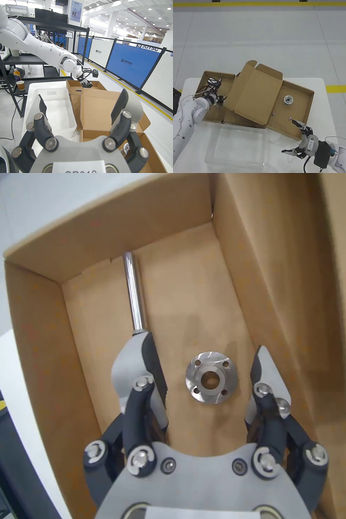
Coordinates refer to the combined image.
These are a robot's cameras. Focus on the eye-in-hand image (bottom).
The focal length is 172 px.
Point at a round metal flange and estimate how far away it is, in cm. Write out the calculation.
Location: (212, 383)
Opposite edges: (185, 377), (237, 377)
Size in the image = 237 - 185 = 52 px
Real size ≈ 5.4 cm
Distance = focal length * real size / size in the image = 172 * 5.4 / 52 = 17.9 cm
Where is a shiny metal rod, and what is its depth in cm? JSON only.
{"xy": [133, 291], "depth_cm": 18.0}
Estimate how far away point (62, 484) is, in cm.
13.8
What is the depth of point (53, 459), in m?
0.138
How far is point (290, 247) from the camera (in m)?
0.113
